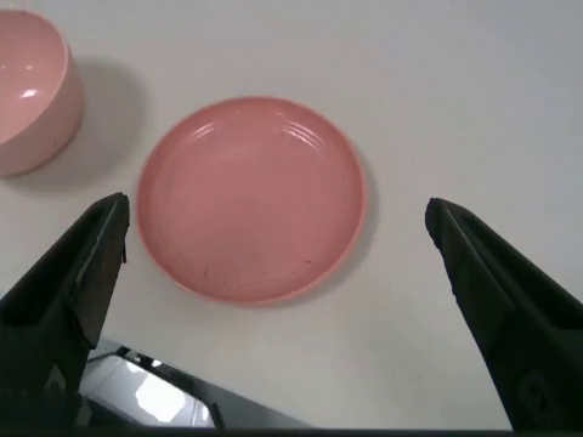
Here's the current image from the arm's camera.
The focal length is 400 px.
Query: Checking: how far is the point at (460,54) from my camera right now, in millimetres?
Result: Around 410 millimetres.
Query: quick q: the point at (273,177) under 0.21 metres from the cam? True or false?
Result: False
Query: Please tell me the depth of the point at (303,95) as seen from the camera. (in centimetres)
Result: 38.5 centimetres or so.
